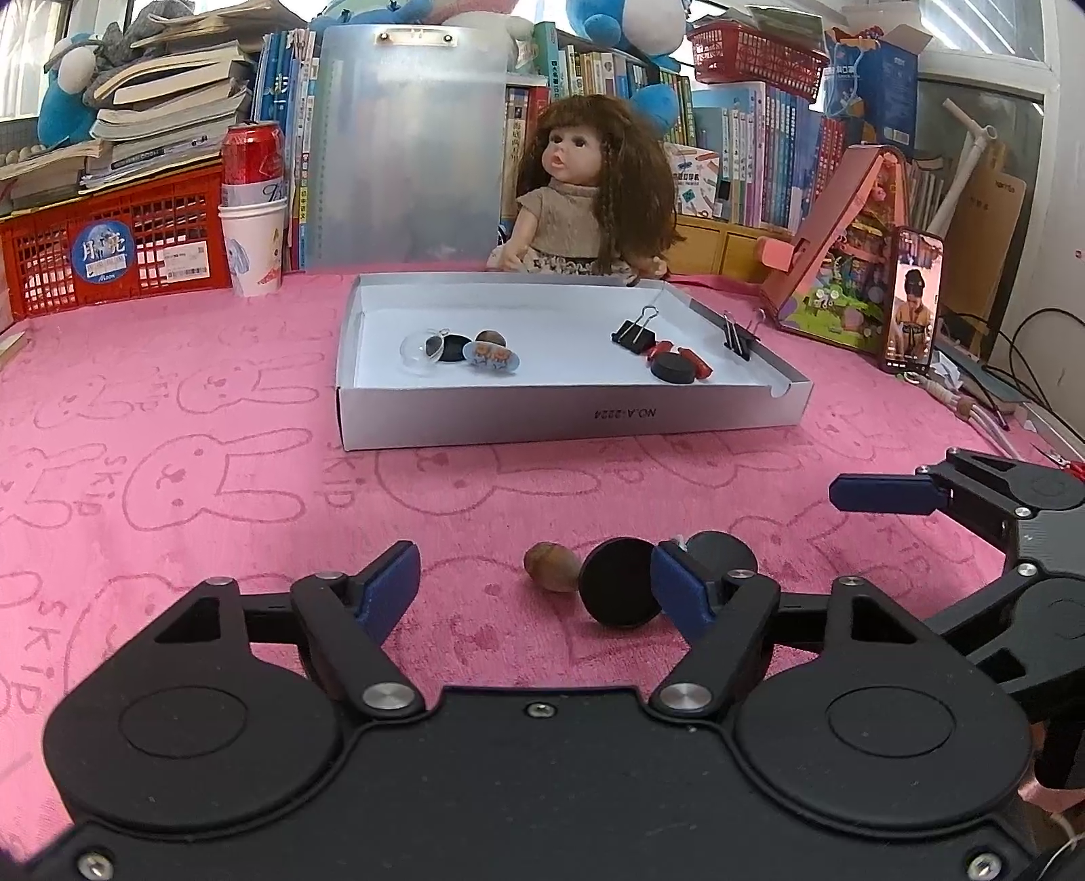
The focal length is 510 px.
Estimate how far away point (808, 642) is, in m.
0.083
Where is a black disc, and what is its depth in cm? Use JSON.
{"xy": [621, 589], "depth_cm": 16.7}
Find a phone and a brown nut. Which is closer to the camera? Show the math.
Phone: at (911, 301), depth ≈ 44.3 cm
Brown nut: at (551, 568), depth ≈ 18.0 cm
Compare the depths: 18.0 < 44.3
Closer to the camera: brown nut
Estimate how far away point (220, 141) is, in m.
0.389
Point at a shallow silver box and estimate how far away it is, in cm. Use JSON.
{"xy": [569, 413], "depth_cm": 26.8}
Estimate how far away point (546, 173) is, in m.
0.502
